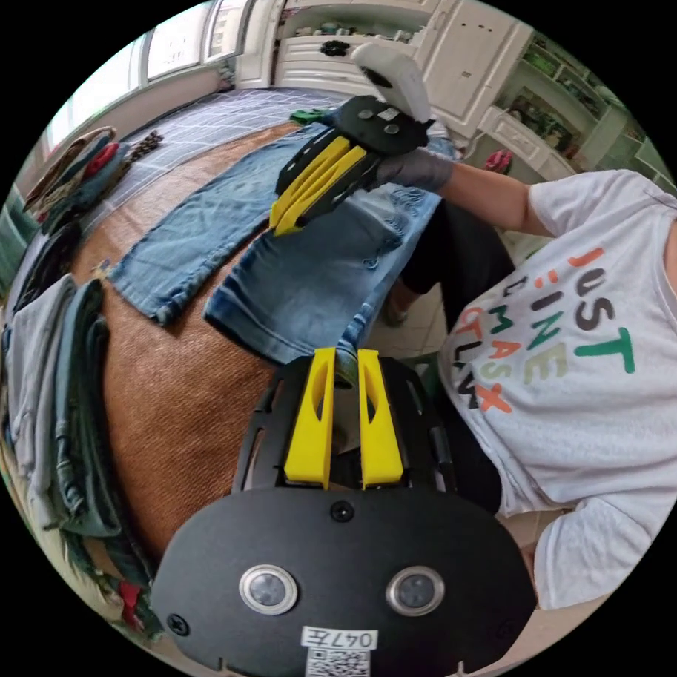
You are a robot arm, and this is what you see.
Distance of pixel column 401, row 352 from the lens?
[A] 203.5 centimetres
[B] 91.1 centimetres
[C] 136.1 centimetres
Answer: B
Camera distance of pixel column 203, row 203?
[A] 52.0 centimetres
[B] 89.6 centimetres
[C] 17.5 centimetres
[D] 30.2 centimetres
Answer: D
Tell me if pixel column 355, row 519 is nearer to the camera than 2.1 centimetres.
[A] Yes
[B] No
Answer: B
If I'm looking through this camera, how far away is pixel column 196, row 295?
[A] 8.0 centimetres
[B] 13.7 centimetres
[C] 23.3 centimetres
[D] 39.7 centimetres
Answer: C
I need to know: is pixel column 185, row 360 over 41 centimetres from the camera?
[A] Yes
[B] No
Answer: B
